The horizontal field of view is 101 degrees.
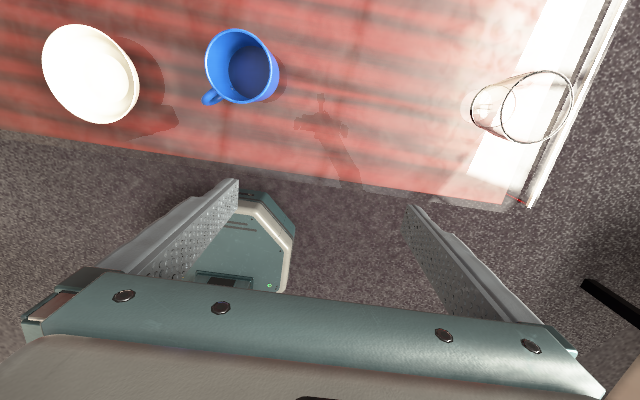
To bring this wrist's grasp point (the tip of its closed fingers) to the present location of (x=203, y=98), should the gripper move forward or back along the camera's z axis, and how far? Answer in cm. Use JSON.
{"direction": "forward", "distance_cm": 17.2}

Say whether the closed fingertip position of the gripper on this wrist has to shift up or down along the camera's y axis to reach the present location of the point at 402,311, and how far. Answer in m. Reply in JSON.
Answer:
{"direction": "down", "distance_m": 0.027}

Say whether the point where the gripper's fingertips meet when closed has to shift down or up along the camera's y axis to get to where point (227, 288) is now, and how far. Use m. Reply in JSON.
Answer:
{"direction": "down", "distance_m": 0.020}

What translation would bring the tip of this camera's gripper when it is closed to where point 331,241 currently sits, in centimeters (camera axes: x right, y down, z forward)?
(6.0, 21.7, 122.2)

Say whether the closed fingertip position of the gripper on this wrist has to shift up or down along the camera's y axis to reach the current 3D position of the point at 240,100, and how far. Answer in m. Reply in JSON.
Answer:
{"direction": "up", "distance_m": 0.146}

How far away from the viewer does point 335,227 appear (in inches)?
55.17

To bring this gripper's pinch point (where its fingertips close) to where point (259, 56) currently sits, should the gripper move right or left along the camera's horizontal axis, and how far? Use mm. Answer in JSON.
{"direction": "left", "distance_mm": 97}

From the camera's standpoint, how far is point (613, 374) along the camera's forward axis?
177.2 centimetres

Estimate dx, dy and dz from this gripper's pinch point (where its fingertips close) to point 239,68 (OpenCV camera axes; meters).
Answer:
(-0.130, -0.215, 0.221)

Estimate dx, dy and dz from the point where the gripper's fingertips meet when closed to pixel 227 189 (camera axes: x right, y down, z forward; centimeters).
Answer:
(-6.3, -1.2, -3.0)

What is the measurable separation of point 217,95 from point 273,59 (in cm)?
10.8

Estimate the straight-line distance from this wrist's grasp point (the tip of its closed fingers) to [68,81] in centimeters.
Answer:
49.6

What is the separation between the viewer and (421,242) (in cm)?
17.2

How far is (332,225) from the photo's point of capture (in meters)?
1.397

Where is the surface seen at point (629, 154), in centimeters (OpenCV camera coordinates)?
(145.9, -21.5, 126.3)

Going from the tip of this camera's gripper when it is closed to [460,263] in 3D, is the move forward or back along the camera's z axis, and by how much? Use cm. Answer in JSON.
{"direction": "back", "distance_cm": 7.7}

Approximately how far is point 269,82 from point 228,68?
4.54 inches

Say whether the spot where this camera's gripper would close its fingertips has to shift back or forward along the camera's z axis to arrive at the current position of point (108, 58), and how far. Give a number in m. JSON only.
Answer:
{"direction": "forward", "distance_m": 0.215}

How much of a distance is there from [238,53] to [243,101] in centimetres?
10.9

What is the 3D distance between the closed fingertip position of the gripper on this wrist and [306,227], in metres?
1.204
